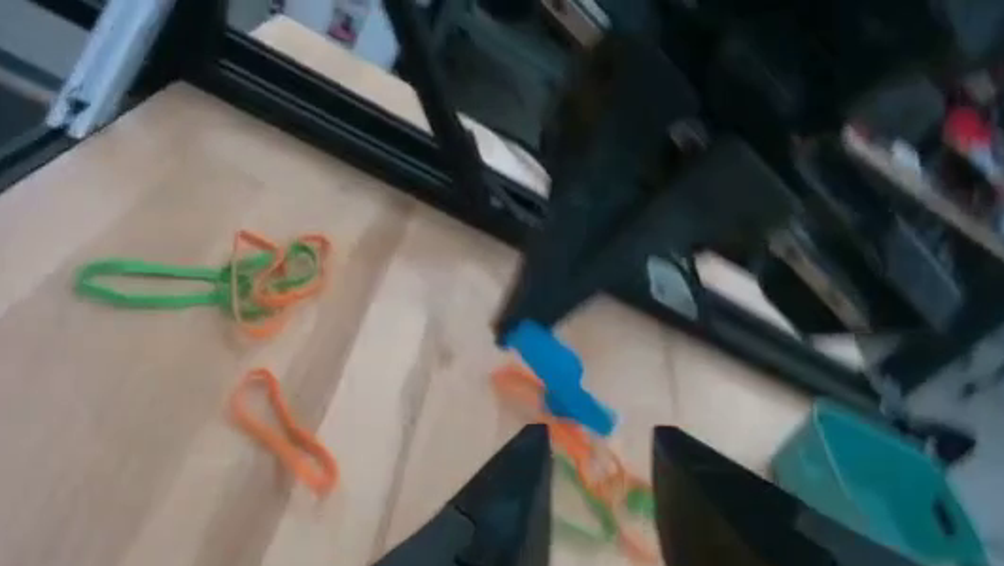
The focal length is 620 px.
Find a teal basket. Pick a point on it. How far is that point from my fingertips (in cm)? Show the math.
Where the fingertips would meet: at (598, 447), depth ~ 10.9 cm
Teal basket: at (887, 485), depth ~ 51.9 cm
Ahead = object depth - fingertip depth = 51.9 - 10.9 = 41.0 cm
Right of the fingertips ~ 28.7 cm
Down from the fingertips ~ 10.3 cm
Distance = sqrt(ahead**2 + right**2 + down**2) = sqrt(41.0**2 + 28.7**2 + 10.3**2) = 51.1 cm
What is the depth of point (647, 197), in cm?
16.3
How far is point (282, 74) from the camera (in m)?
0.462
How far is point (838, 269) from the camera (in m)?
0.189
